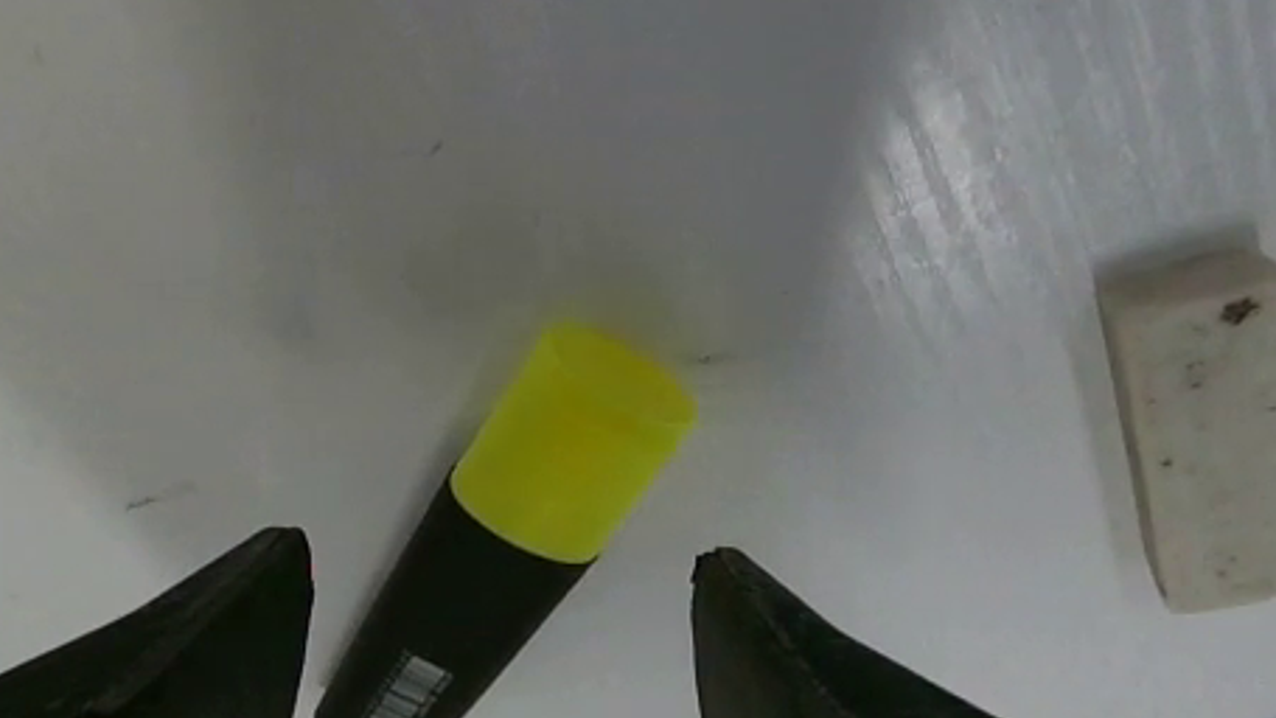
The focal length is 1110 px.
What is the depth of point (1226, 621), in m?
0.181
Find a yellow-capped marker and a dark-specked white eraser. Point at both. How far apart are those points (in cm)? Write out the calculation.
Yellow-capped marker: pixel (576, 441), depth ≈ 16.2 cm
Dark-specked white eraser: pixel (1198, 329), depth ≈ 14.3 cm
Difference in the image plane ≈ 8.2 cm
Depth difference = 16.2 − 14.3 = 1.9 cm
Total distance = √(difference in the image plane² + depth difference²) = √(8.2² + 1.9²) = 8.4 cm
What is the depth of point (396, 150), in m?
0.156
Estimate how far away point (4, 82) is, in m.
0.158
